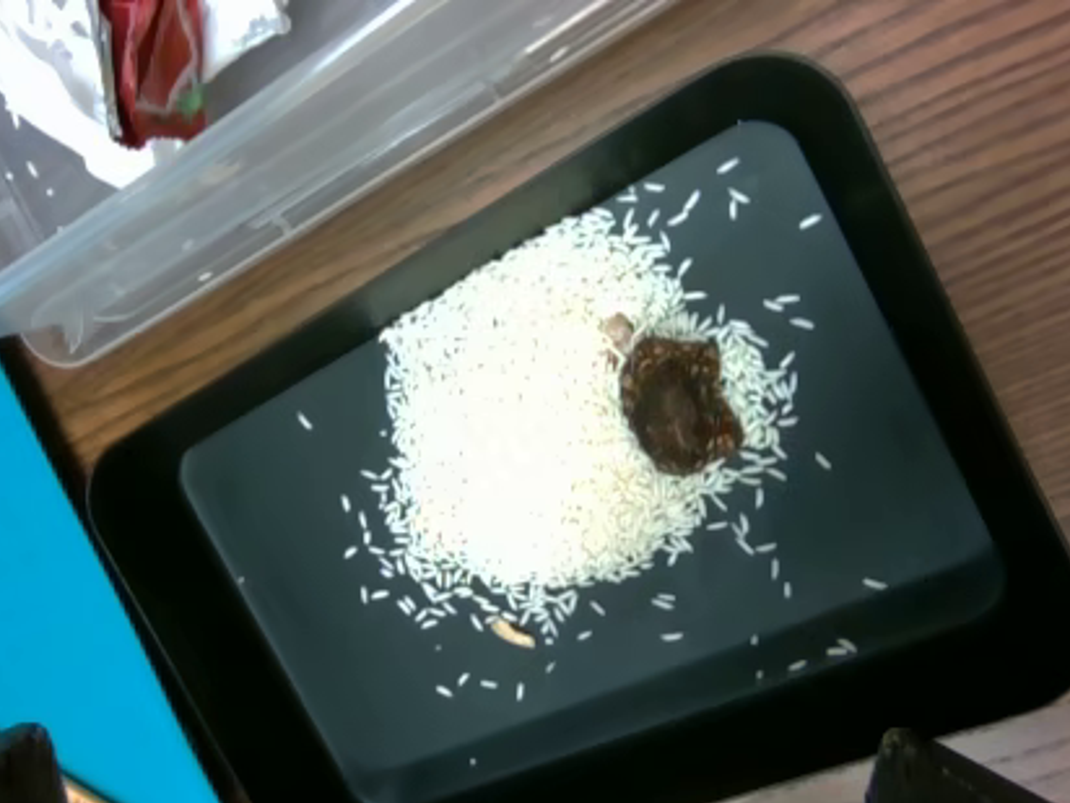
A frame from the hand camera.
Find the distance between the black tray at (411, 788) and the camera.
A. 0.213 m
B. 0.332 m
B.
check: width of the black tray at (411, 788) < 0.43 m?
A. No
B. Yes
B.
